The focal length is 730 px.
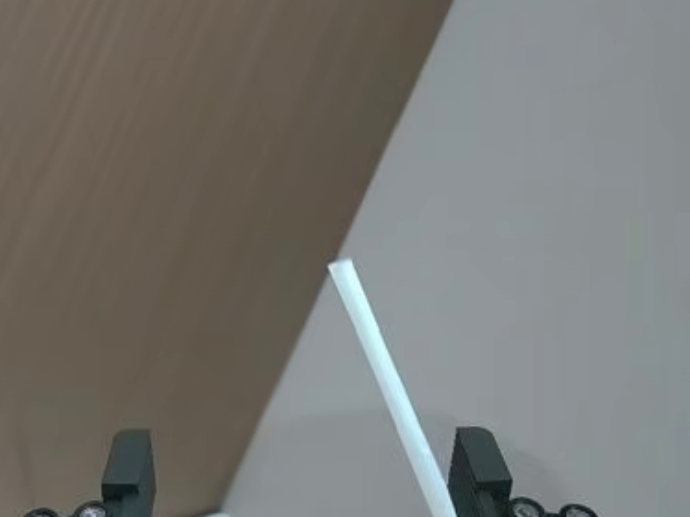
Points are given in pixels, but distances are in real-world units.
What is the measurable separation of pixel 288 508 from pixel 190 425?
17.8 cm

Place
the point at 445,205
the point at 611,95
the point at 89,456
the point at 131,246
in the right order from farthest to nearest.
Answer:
1. the point at 445,205
2. the point at 611,95
3. the point at 89,456
4. the point at 131,246

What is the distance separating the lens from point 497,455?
0.172 metres

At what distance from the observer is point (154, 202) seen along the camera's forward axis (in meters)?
0.527

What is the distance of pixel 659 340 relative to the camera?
0.691 metres

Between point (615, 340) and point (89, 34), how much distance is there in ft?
1.761

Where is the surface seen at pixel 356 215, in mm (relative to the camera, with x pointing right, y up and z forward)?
(12, 47, 822)

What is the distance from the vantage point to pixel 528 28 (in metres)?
0.771

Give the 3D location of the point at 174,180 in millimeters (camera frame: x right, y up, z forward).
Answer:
(-127, 58, 537)

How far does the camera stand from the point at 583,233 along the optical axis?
2.389ft

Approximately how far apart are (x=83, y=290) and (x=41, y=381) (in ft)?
0.238

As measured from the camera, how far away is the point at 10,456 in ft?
1.639

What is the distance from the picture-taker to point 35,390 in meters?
0.498

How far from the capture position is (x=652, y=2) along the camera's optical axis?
28.58 inches

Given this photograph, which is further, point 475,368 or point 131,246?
point 475,368

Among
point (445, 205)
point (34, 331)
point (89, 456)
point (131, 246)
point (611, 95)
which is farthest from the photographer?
point (445, 205)

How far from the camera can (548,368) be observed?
2.376 feet

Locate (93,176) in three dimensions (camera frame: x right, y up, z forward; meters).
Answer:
(-0.164, 0.053, 0.463)

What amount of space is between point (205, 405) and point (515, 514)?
588 mm

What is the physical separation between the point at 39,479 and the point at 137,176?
0.251 meters

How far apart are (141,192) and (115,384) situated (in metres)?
0.168

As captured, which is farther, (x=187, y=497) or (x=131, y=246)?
(x=187, y=497)

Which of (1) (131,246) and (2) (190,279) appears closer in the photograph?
(1) (131,246)
